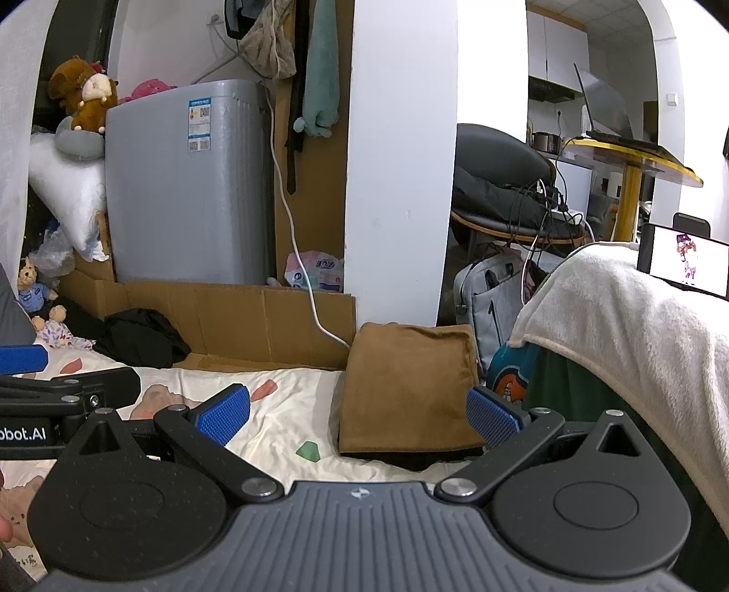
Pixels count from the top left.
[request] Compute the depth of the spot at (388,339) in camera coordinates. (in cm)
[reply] 76.2
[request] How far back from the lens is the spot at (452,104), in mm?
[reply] 619
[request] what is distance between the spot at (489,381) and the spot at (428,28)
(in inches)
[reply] 31.0
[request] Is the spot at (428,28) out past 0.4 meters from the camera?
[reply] Yes.
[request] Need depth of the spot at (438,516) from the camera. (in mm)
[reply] 49
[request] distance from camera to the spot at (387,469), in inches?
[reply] 22.5
